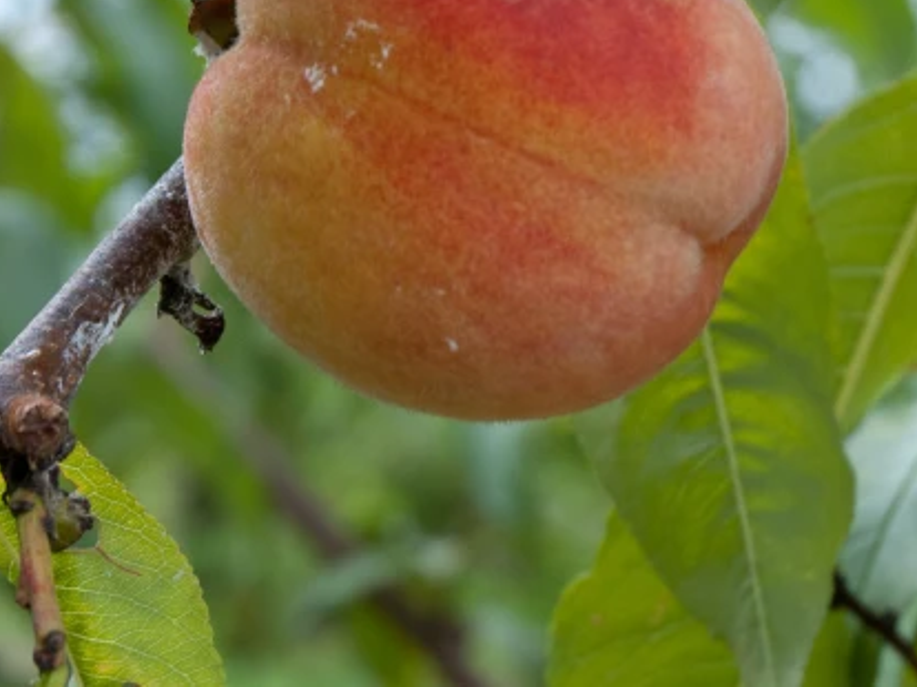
Query: Estimate the camera's range to the peach at (486, 145). Measure in m.
Result: approximately 0.321 m
Query: What's the camera's distance to the yellowing leaf at (91, 586)? Measure in m.
Result: approximately 0.361 m
Query: Between the yellowing leaf at (91, 586) and the peach at (486, 145), what's the distance? Measure in m.
Result: approximately 0.084 m
